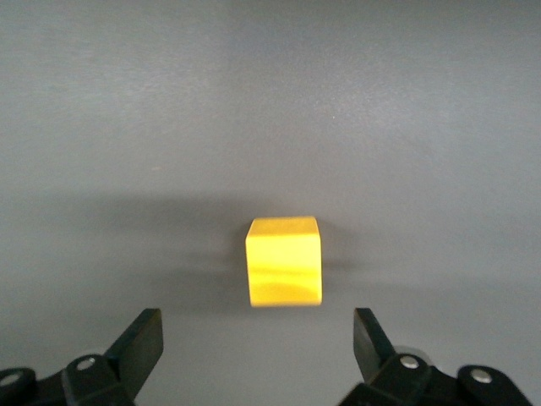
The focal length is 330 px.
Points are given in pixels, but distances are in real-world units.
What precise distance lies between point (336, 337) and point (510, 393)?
202 millimetres

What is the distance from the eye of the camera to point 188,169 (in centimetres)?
25.8

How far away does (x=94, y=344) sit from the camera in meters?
0.29

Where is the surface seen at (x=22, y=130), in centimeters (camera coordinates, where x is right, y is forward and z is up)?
(-19.9, 25.8, 5.9)

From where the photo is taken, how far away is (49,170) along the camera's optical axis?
263 mm

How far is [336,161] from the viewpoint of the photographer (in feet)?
0.83

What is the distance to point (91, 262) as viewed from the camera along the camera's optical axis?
0.906 feet

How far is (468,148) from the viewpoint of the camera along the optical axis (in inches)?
9.73

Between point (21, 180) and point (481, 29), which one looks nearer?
point (481, 29)

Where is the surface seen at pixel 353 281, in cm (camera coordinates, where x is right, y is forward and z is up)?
(6.7, 27.0, -6.4)

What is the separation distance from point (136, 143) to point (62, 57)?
8.3 centimetres

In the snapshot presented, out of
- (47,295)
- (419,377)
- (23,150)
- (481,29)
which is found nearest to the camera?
(419,377)

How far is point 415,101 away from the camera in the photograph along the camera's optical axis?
24.2 cm

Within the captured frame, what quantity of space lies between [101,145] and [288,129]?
148 mm

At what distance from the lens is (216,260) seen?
0.27 metres

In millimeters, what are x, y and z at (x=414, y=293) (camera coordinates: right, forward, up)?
(118, 270, -74)

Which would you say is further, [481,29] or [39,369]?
[39,369]

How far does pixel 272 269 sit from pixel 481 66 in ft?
0.69

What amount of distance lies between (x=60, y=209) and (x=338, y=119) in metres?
0.24

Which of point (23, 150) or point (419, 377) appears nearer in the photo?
point (419, 377)

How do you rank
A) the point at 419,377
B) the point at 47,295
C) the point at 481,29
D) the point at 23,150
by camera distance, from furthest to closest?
the point at 47,295 > the point at 23,150 > the point at 481,29 > the point at 419,377

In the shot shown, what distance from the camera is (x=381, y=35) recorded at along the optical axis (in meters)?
0.23

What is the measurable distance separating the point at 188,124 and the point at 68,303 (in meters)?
0.19
